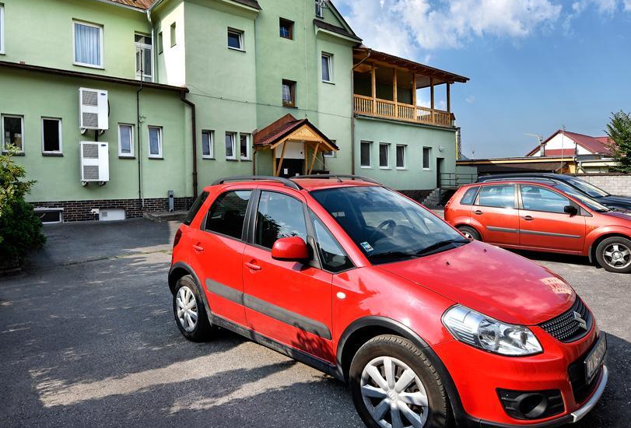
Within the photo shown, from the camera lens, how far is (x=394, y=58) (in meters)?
24.3

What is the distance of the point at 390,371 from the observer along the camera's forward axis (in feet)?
9.26

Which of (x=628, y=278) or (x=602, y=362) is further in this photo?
(x=628, y=278)

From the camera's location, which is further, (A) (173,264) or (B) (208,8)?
(B) (208,8)

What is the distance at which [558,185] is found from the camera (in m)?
8.72

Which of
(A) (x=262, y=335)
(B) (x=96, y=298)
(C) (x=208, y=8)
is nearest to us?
(A) (x=262, y=335)

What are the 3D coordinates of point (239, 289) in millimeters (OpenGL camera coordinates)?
(-713, -700, -3933)

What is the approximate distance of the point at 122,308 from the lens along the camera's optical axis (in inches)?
231

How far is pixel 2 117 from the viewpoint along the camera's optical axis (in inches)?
516

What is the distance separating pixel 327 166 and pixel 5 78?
1413 centimetres

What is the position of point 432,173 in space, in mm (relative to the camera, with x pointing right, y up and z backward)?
(7670, 2695, -28763)

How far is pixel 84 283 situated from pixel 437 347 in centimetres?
667

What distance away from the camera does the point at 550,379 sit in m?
2.57

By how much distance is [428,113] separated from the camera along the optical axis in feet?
93.4

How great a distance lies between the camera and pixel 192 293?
15.0 ft

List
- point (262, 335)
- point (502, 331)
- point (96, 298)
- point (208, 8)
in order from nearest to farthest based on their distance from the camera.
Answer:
point (502, 331)
point (262, 335)
point (96, 298)
point (208, 8)

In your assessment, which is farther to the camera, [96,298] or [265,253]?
[96,298]

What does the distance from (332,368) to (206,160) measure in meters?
15.5

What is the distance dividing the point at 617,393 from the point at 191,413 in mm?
3294

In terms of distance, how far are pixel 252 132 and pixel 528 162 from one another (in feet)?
79.8

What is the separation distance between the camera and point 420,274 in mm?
3026

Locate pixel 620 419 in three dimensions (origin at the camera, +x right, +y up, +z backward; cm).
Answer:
(211, -142, -319)

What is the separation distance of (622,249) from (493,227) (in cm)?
211
